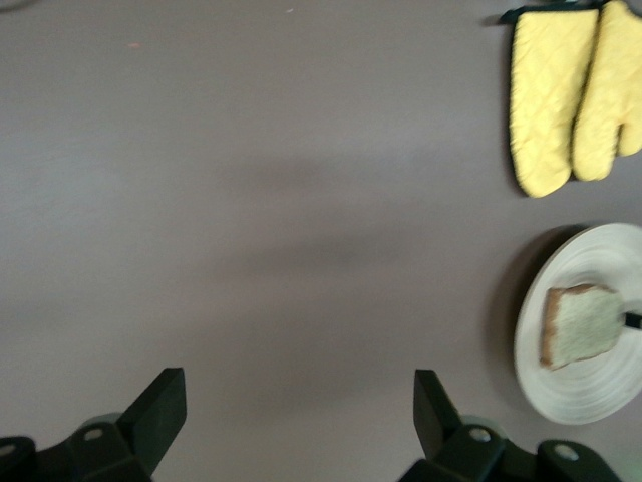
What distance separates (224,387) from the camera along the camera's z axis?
432mm

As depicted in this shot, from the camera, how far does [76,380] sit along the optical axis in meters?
0.382

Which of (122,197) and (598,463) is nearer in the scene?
(598,463)

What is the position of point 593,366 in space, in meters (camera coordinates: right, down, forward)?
(0.433, 0.194, 0.620)

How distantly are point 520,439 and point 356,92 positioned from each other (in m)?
0.569

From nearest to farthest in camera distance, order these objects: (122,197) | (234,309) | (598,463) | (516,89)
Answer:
1. (598,463)
2. (122,197)
3. (234,309)
4. (516,89)

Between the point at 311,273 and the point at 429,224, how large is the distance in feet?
0.535

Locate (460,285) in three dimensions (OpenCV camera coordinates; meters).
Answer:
(0.182, 0.054, 0.517)

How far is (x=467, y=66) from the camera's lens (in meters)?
0.470

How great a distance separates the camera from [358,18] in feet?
1.372

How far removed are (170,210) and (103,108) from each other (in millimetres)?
108

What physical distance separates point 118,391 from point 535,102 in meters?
0.590

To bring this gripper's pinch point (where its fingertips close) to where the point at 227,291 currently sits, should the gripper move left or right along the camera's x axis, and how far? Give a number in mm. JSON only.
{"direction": "left", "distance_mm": 94}

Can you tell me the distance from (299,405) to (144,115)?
0.359 meters

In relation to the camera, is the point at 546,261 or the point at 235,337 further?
the point at 546,261

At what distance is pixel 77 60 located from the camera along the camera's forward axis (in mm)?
344

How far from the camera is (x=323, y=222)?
17.34 inches

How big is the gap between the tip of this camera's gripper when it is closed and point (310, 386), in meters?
0.321

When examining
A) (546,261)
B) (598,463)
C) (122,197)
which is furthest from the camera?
(546,261)

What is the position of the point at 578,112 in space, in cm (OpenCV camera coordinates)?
(34.0, -17.7, 51.6)

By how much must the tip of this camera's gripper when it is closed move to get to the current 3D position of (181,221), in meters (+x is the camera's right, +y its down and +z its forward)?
(-0.134, -0.086, 0.227)

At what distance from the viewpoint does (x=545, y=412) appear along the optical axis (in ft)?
1.827

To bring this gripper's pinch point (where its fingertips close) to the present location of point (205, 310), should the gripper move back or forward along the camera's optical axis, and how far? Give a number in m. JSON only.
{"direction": "forward", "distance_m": 0.248}

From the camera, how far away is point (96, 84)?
1.152ft

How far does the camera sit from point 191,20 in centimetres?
36.7

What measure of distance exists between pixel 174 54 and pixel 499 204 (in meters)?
0.424

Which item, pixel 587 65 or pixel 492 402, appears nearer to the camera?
pixel 587 65
